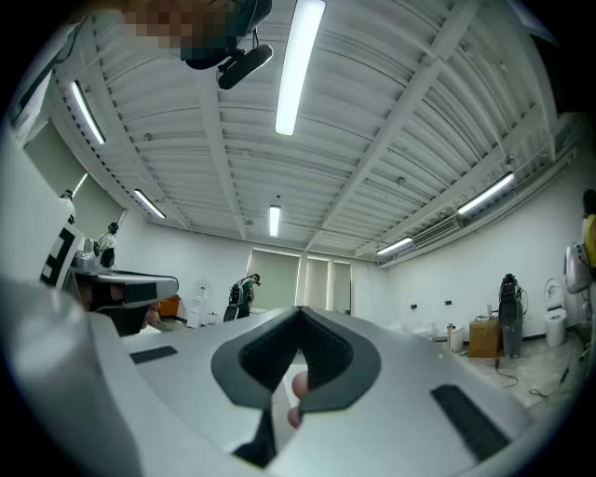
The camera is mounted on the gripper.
Tell me whether pixel (263, 212) is closer to the camera than pixel (378, 314).
(1) No
(2) Yes
(2)

Roughly how far is pixel (263, 212) from pixel (382, 313) in the actual scene?
(1) 5.17 meters
(2) 10.51 meters
(1)

Which is closer to where the photo was taken from, pixel (209, 263) or pixel (382, 313)?
(1) pixel (209, 263)
(2) pixel (382, 313)
(1)

Which of the two, pixel (208, 298) or pixel (313, 293), is further from the camera?
(1) pixel (313, 293)
(2) pixel (208, 298)
(1)

